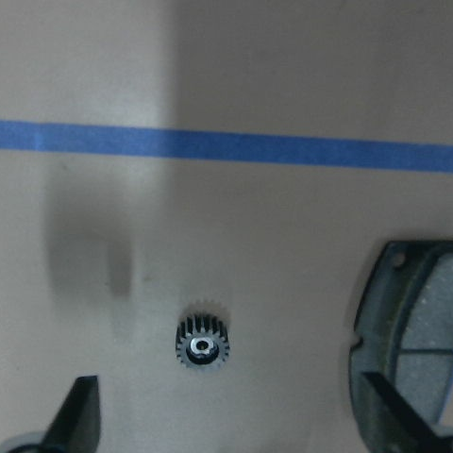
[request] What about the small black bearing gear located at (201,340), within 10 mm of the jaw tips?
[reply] no
